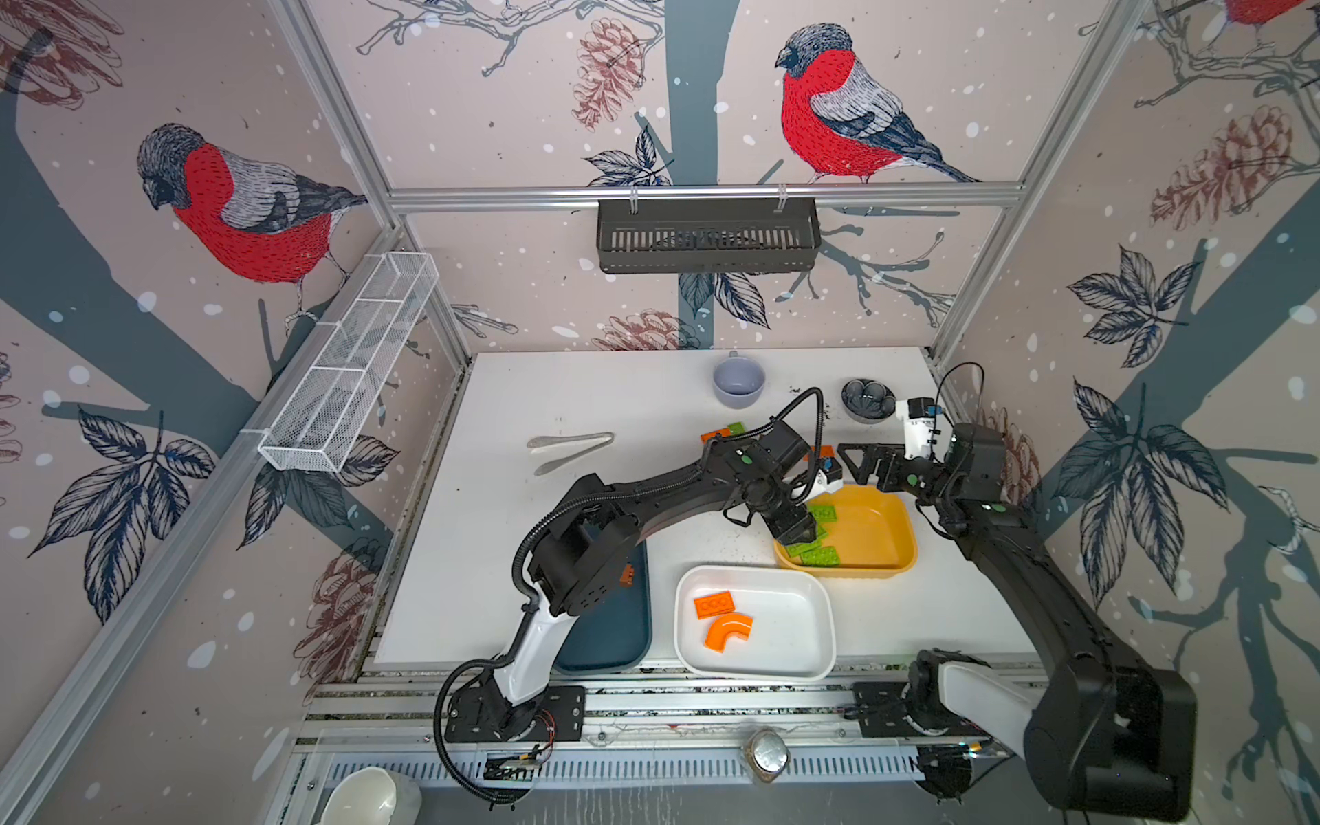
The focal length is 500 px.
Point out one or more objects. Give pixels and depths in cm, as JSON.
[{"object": "green long lego brick", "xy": [828, 555], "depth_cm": 89.8}, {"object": "orange curved lego arch", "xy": [738, 624], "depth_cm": 82.5}, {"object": "orange flat lego plate", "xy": [720, 602], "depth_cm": 84.9}, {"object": "lavender plastic cup", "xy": [739, 381], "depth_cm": 115.3}, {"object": "white wire mesh basket", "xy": [347, 381], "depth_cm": 77.6}, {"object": "white rectangular tray", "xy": [738, 621], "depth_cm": 82.7}]
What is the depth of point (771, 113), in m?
0.887
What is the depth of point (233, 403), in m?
0.662
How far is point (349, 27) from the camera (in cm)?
77.7
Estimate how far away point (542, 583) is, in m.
0.560
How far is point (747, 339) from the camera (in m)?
1.272
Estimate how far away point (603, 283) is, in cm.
114.9
